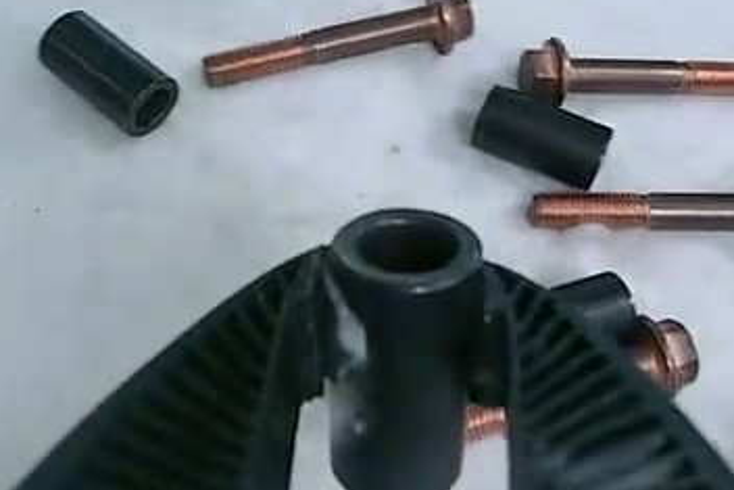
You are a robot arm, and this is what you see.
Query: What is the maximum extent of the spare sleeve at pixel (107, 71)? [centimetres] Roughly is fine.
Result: 4 cm
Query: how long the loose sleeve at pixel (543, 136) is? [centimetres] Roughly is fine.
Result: 3 cm
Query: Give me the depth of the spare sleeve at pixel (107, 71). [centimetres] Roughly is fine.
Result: 23 cm
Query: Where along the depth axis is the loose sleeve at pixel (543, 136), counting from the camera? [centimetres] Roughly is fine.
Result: 23 cm
